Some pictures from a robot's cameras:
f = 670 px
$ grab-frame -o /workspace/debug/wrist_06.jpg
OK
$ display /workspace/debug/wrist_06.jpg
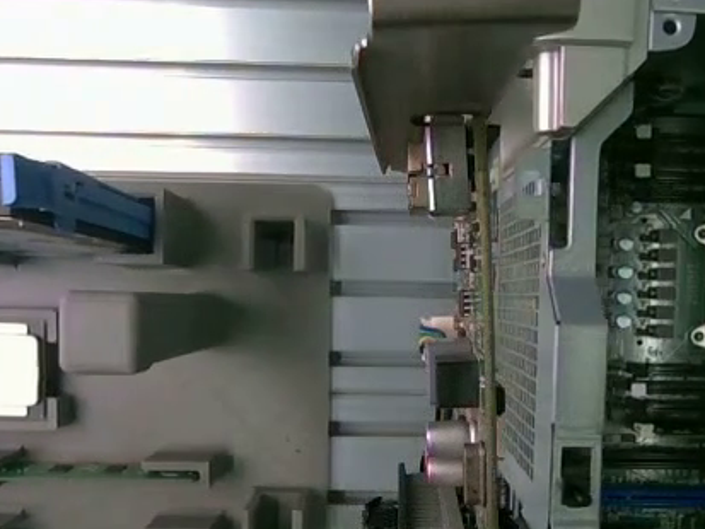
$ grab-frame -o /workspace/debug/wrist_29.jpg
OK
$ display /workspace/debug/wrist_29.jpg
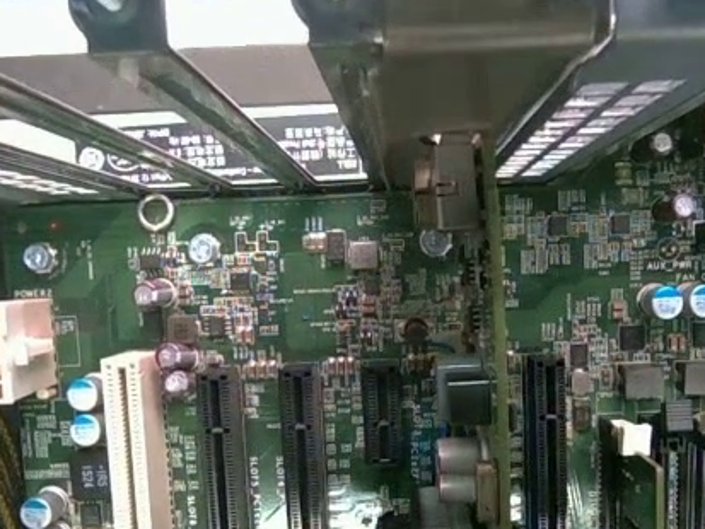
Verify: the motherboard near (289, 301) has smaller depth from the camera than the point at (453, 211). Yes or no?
No.
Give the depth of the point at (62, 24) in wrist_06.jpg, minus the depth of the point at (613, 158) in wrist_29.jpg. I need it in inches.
9.1
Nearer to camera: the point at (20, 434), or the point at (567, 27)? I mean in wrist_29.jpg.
point at (567, 27)
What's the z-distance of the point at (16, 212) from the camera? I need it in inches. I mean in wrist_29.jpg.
7.0
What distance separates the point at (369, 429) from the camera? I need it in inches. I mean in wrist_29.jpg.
6.5
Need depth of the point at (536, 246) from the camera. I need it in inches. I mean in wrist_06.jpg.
9.6
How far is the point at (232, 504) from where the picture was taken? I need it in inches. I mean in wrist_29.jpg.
6.7
